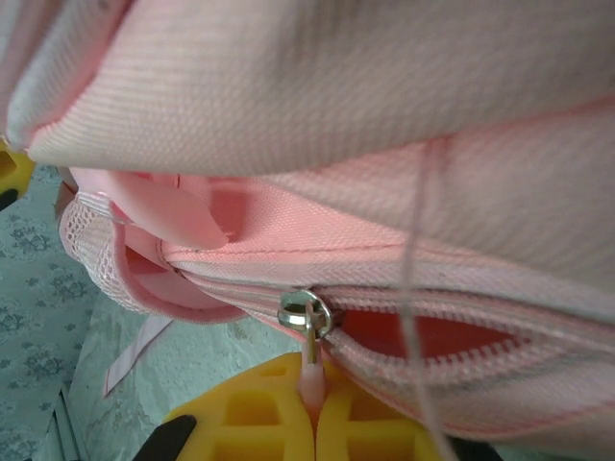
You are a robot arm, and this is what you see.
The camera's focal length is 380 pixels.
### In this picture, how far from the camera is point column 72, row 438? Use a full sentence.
The distance from the camera to point column 72, row 438 comes out to 16.9 inches.

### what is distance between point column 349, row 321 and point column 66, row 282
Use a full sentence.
The distance from point column 349, row 321 to point column 66, row 282 is 24.3 inches.

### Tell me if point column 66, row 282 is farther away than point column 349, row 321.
Yes.

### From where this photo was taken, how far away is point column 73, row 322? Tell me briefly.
The depth of point column 73, row 322 is 22.4 inches.

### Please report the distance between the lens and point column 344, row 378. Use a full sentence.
The estimated depth of point column 344, row 378 from the camera is 2.9 inches.

